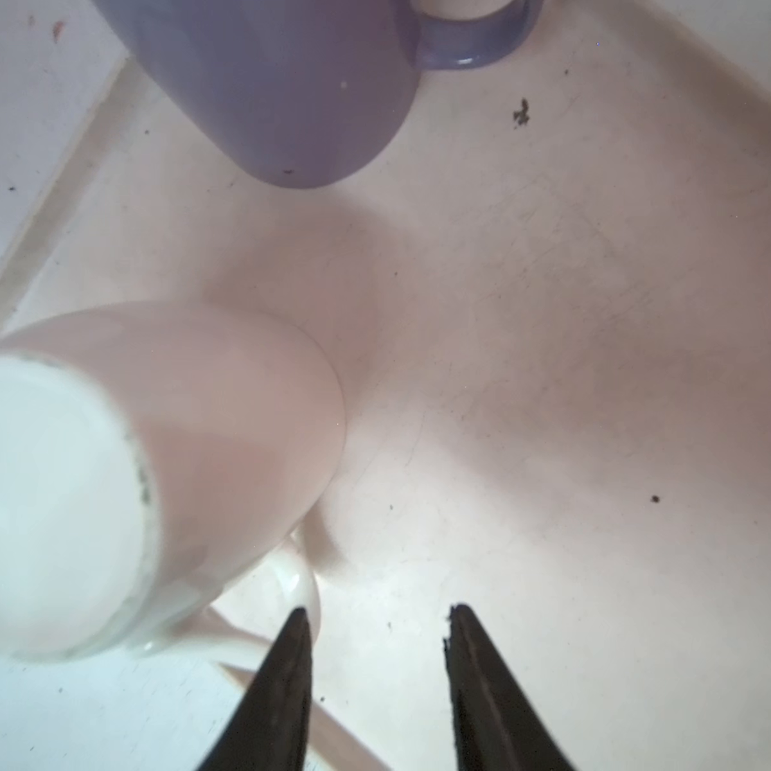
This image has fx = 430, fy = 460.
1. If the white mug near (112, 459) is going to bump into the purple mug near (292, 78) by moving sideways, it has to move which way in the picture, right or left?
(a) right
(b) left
(a)
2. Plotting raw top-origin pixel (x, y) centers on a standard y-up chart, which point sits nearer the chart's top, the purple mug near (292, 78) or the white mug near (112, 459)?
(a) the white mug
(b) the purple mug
(a)
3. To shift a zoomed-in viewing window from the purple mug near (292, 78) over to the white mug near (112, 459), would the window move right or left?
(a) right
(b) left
(b)
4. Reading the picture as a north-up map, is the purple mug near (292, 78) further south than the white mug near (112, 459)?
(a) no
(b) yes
(a)
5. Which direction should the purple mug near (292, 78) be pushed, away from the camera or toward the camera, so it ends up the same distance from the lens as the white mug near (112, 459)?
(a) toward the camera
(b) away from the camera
(a)
